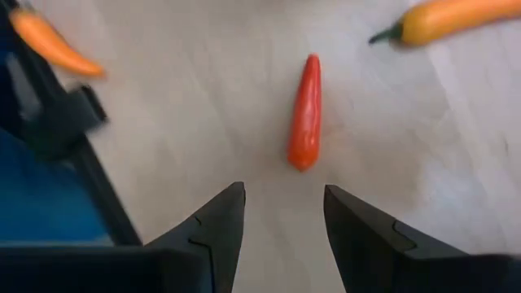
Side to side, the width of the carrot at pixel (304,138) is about 0.5 inches.
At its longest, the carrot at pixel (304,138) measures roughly 2.2 inches.
